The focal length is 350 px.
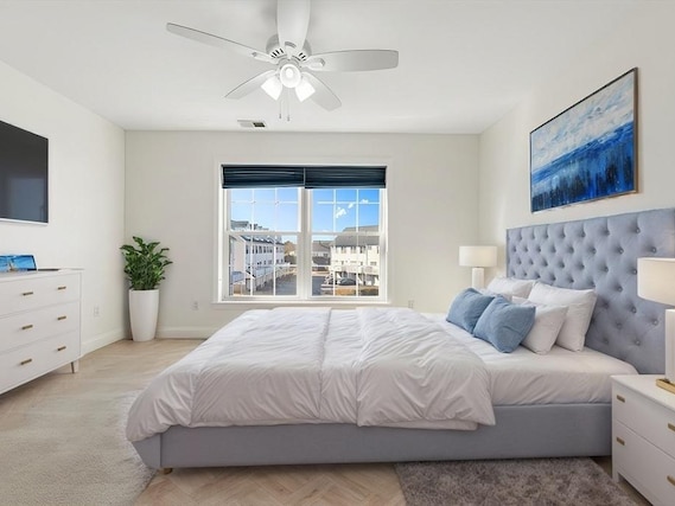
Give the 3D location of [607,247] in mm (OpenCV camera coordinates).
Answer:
(1639, -37, 2097)

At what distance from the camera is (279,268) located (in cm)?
453

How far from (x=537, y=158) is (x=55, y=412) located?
4.15 meters

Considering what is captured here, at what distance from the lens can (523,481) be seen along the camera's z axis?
1.67 m

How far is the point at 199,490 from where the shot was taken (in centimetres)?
166

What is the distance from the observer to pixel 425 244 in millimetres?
4295

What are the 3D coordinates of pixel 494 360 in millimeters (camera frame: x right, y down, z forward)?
(860, 591, 1907)

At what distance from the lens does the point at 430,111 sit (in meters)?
3.57

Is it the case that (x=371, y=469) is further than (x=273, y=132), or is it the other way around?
(x=273, y=132)

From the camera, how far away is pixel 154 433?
167 cm

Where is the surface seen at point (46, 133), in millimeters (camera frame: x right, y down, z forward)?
(-2614, -1080, 3179)

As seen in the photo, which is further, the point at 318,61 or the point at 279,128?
the point at 279,128

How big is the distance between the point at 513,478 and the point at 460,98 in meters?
3.00

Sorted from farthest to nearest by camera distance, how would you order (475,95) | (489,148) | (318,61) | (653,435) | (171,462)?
(489,148), (475,95), (318,61), (171,462), (653,435)

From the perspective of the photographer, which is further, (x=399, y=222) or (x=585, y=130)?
(x=399, y=222)

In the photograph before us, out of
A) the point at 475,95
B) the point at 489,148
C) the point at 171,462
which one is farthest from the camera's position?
the point at 489,148

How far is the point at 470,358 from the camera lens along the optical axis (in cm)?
185

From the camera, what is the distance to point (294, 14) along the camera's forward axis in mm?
1814

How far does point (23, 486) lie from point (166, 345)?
2287 millimetres

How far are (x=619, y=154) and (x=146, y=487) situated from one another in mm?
3148

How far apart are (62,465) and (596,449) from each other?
281 centimetres

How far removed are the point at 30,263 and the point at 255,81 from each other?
2.44 m

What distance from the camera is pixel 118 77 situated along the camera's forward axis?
2.94 m
